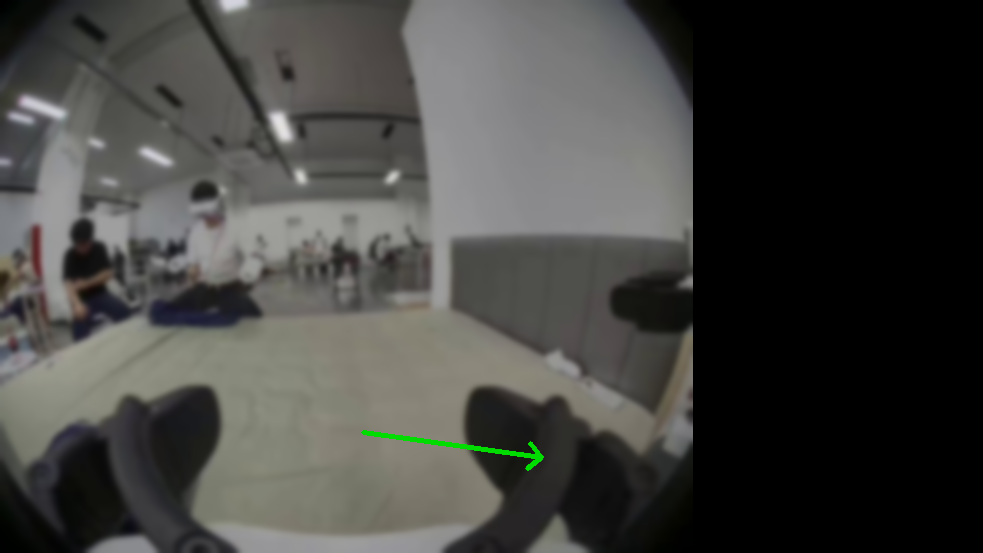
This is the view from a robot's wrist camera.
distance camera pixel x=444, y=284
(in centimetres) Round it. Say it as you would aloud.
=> One hundred forty-six centimetres
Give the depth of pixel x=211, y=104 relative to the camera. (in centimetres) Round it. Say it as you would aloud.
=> Four hundred forty-eight centimetres
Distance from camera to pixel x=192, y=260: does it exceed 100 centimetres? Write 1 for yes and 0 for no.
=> 1
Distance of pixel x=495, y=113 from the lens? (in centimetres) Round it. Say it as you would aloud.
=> Seventy-five centimetres
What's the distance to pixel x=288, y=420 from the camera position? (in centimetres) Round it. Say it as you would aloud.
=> Thirty-eight centimetres
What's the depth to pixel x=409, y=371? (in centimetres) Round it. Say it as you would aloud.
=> Fifty-six centimetres
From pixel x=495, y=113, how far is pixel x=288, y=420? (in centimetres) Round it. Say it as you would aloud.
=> One hundred thirty-nine centimetres
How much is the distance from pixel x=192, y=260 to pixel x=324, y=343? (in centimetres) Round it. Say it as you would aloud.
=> One hundred eleven centimetres
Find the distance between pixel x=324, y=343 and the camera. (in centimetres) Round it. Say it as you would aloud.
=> Seventy-seven centimetres
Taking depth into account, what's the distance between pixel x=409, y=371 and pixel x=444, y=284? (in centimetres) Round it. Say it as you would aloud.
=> One hundred five centimetres
